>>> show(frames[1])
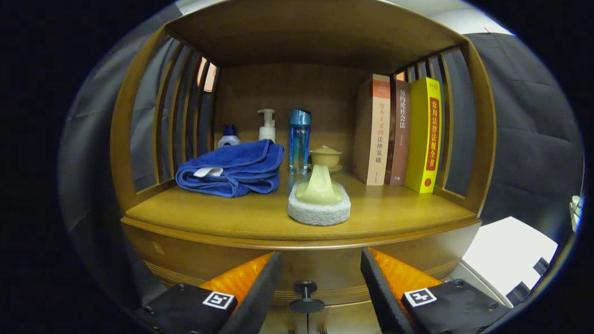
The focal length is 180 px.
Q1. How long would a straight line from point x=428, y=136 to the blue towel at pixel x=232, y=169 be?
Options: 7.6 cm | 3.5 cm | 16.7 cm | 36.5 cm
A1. 36.5 cm

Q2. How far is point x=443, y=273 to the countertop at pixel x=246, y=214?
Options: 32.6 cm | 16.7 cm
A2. 32.6 cm

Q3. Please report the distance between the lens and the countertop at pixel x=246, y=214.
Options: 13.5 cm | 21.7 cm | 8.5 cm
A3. 21.7 cm

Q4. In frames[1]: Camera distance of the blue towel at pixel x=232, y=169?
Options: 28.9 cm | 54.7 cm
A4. 28.9 cm

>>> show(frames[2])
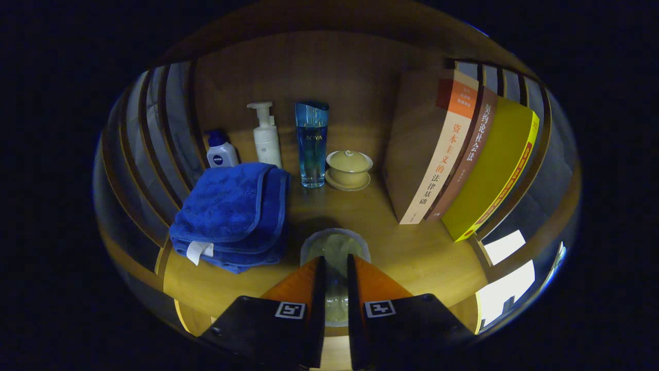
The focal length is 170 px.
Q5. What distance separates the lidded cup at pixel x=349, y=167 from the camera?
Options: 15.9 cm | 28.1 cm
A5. 28.1 cm

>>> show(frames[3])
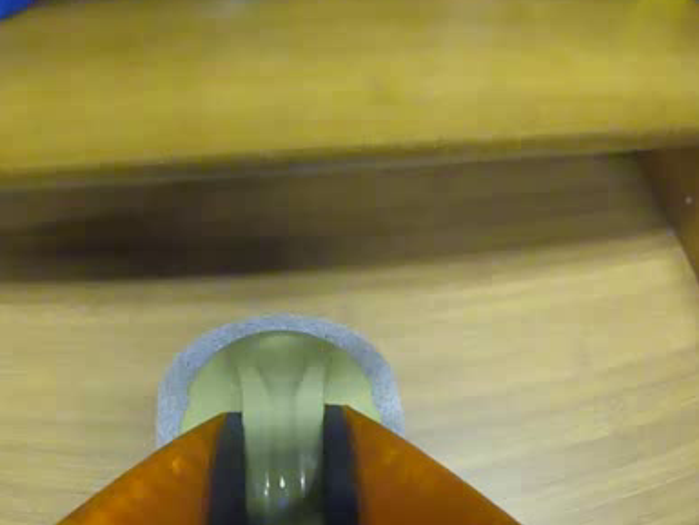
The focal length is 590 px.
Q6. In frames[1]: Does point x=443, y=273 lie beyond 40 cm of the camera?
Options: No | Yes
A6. No

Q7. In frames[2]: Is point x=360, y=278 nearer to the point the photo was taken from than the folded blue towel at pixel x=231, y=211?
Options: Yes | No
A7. Yes

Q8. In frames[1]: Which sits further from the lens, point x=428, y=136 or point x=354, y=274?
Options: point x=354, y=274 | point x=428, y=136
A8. point x=428, y=136

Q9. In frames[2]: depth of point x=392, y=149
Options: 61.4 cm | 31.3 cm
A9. 31.3 cm

